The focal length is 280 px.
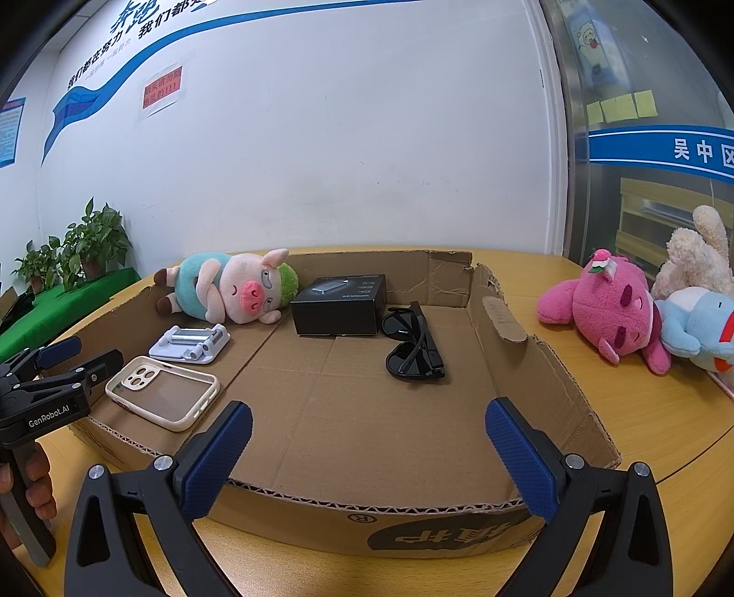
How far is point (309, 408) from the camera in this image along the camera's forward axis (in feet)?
0.73

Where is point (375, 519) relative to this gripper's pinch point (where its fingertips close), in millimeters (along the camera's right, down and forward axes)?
(1, 37, -46)

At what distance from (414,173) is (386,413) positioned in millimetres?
706

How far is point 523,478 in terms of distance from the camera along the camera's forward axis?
68 mm

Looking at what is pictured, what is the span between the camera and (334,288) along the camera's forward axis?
34.4cm

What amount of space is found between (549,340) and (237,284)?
15.96 inches

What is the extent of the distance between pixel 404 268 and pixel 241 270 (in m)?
0.22

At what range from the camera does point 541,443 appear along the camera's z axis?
70 mm

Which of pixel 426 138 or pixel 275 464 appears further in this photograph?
pixel 426 138

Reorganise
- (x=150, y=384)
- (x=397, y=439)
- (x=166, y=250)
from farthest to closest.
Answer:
(x=166, y=250) > (x=150, y=384) > (x=397, y=439)

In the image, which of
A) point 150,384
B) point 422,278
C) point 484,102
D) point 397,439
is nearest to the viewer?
point 397,439

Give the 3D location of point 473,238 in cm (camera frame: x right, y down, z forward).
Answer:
(31.5, -23.8, 78.8)

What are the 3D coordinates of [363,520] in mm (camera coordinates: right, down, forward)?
(-2, 75, 85)

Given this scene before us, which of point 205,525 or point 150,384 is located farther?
point 150,384

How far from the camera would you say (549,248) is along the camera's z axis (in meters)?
0.77

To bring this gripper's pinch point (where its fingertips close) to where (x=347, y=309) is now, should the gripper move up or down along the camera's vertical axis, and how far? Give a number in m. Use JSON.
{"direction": "up", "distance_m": 0.046}

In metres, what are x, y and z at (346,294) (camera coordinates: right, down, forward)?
(-0.026, -0.027, 0.323)

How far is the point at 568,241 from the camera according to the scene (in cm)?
72.7

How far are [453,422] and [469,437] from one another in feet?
0.06

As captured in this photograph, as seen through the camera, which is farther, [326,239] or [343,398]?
[326,239]

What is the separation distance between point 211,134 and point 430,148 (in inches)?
27.51

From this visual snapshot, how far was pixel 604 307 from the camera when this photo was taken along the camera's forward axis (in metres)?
0.24

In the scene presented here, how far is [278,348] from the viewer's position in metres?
0.31

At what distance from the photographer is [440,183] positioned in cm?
72.3

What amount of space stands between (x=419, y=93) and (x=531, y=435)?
0.86 m

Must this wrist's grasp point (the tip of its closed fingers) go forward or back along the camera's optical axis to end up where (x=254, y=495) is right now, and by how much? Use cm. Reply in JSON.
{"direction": "back", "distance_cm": 4.3}

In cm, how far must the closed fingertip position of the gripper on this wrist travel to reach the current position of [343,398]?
11.2
